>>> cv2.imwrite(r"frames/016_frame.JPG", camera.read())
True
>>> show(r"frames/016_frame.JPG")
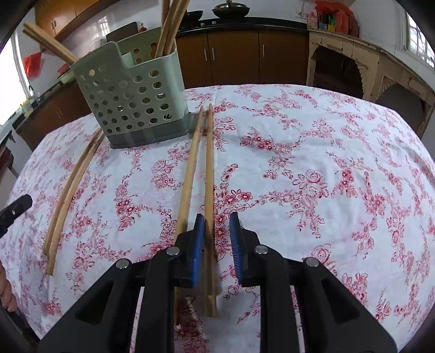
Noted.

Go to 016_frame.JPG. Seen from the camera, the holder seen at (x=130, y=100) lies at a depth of 6.2 inches.
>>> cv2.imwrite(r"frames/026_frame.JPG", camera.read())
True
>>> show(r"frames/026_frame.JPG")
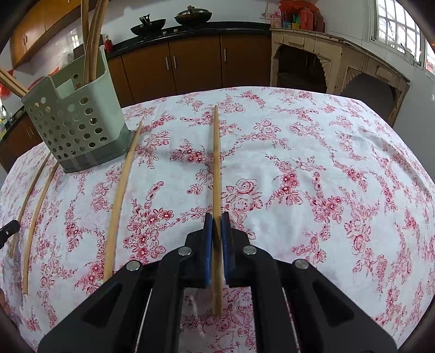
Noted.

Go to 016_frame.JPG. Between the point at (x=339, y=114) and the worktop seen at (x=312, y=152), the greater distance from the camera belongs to the point at (x=339, y=114).
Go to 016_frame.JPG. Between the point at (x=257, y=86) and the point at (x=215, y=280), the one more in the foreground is the point at (x=215, y=280).
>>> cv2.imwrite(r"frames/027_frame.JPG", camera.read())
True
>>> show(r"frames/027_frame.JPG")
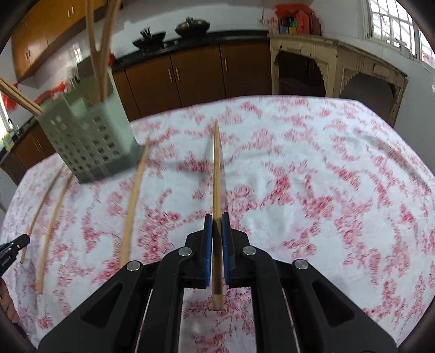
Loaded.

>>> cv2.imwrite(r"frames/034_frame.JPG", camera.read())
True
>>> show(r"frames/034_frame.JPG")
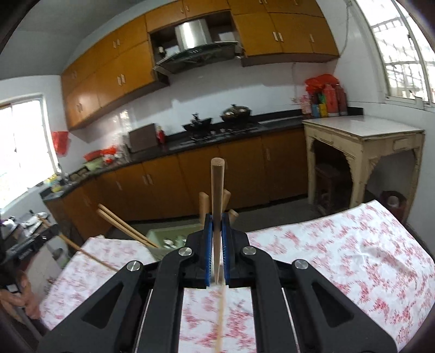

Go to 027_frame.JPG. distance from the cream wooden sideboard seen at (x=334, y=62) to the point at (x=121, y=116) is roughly 30.3 inches
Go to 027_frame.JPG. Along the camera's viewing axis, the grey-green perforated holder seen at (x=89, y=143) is 6.9 inches out.
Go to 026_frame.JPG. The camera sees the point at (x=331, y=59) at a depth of 17.9 inches.
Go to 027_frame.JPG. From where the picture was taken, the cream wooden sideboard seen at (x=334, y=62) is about 17.4 inches away.
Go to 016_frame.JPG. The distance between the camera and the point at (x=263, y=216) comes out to 5.1 inches.
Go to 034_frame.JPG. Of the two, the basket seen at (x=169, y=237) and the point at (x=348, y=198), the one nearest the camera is the basket seen at (x=169, y=237).
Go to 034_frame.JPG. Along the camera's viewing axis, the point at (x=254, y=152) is 55.9 inches out.
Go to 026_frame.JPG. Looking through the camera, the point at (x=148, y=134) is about 8.6 inches away.
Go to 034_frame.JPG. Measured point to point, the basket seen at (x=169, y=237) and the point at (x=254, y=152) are 47.2 inches apart.
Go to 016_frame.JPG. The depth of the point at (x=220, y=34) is 35.1 inches.
